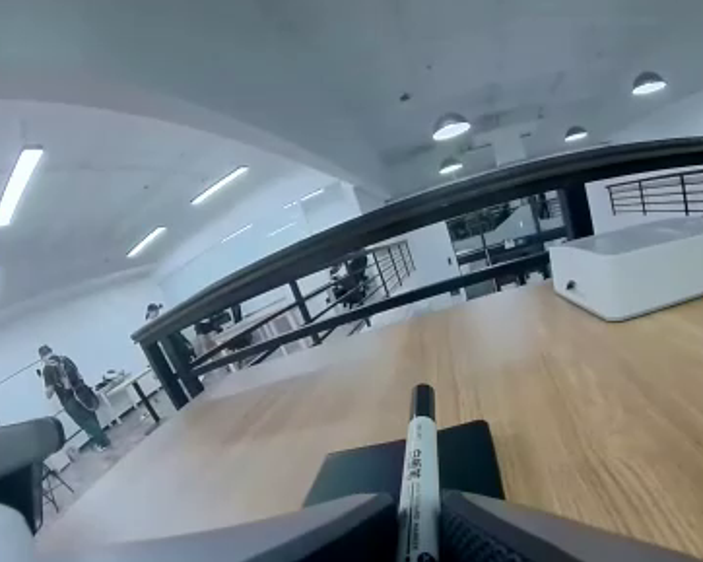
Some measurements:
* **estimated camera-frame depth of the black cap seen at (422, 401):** 15 cm
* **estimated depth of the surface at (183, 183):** 492 cm
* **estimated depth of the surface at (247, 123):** 226 cm
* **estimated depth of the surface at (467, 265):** 693 cm
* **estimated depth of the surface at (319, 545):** 5 cm
